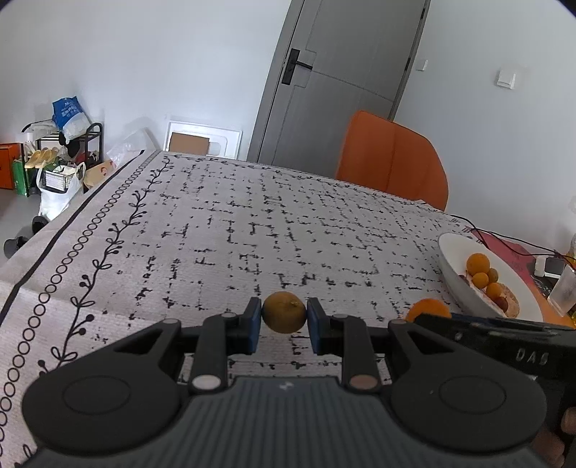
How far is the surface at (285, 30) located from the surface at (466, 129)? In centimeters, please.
112.9 centimeters

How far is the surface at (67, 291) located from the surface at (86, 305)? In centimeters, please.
2.3 centimeters

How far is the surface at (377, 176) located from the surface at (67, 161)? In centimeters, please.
161.2 centimeters

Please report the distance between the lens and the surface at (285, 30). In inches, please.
47.4 inches

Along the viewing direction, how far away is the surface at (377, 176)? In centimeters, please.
78.0 centimeters

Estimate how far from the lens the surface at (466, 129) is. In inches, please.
39.7 inches

